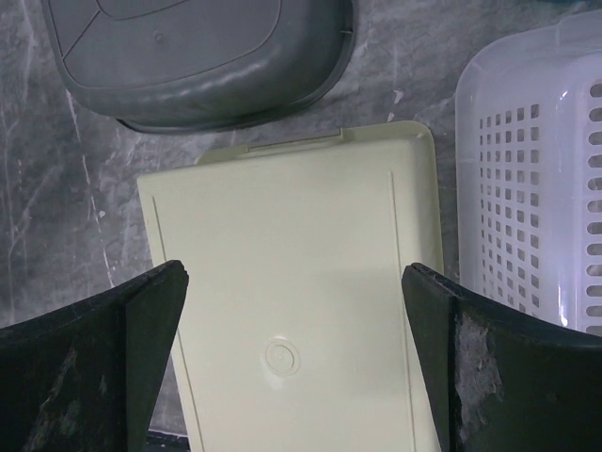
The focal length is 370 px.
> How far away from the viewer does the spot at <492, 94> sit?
around 25 centimetres
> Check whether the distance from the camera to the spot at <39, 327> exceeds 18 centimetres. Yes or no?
no
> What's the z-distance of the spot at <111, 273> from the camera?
around 40 centimetres
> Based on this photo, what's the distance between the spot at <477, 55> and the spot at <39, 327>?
around 27 centimetres
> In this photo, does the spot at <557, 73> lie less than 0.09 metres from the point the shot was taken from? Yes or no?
no
